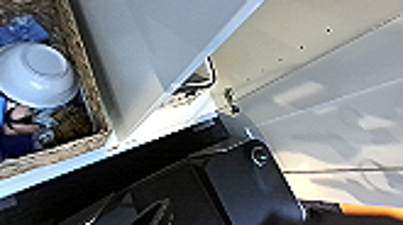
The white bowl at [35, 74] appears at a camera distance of 51 cm.
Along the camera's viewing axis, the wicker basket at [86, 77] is 52 cm out.
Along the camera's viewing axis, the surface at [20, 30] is 56 cm out.
